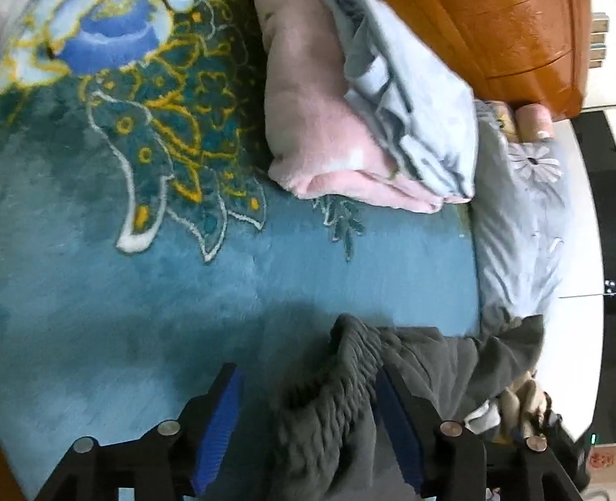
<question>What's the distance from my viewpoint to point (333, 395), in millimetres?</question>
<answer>141</answer>
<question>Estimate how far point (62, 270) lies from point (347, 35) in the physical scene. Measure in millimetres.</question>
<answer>199</answer>
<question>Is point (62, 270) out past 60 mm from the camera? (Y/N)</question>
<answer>Y.</answer>
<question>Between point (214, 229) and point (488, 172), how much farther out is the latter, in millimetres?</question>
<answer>431</answer>
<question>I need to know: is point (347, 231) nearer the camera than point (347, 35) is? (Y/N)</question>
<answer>N.</answer>
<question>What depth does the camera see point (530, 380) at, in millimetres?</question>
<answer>466</answer>
